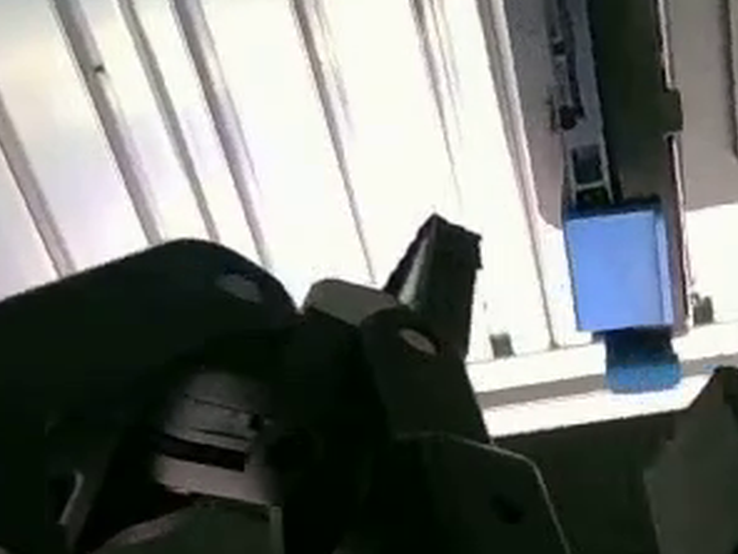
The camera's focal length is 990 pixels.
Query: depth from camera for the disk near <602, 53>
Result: 18.9 centimeters
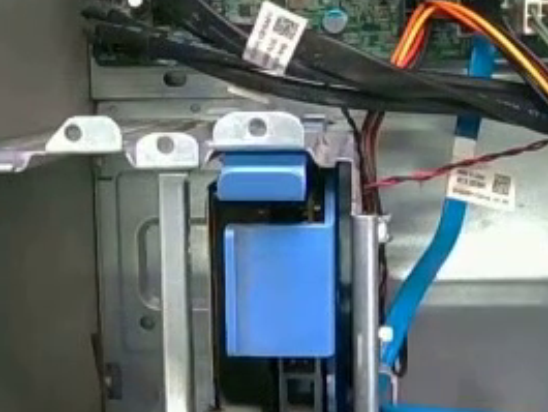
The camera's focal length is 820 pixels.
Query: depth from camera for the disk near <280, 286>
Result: 16.1 centimeters
